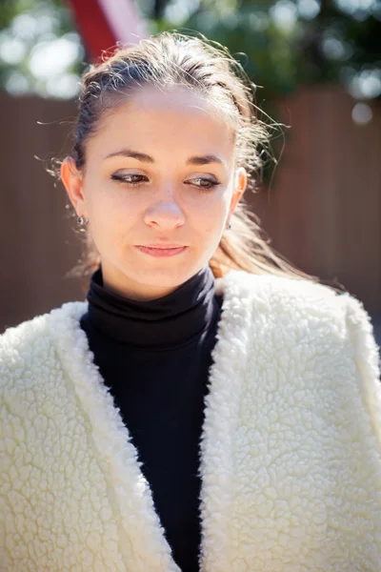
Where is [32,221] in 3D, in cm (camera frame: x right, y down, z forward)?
(-128, -52, 564)

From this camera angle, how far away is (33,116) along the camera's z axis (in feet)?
18.3

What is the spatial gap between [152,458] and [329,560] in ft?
1.40

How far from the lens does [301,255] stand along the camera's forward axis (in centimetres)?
659

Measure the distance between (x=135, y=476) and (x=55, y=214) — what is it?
4417mm

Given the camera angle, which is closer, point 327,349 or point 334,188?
point 327,349

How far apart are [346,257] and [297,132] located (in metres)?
1.32

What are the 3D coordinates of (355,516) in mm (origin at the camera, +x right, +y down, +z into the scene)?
(353, 491, 1481)

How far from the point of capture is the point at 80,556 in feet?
4.59

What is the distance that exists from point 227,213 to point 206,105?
0.80 ft

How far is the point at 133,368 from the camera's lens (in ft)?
5.23

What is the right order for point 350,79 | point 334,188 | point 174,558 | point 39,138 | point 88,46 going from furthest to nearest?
point 350,79
point 334,188
point 39,138
point 88,46
point 174,558

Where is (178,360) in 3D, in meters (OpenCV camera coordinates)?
(-0.03, 0.17, 1.60)

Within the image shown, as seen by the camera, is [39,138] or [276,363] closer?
[276,363]

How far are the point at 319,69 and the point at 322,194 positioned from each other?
17.2 feet

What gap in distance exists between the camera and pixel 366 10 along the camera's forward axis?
33.7 ft

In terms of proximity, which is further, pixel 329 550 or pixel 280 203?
pixel 280 203

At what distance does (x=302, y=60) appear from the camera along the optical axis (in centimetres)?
1026

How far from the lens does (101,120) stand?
1.56 m

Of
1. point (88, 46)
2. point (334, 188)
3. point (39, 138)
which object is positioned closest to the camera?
point (88, 46)

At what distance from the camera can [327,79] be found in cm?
1089

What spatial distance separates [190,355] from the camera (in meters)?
1.62

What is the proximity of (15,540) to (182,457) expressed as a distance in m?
0.38
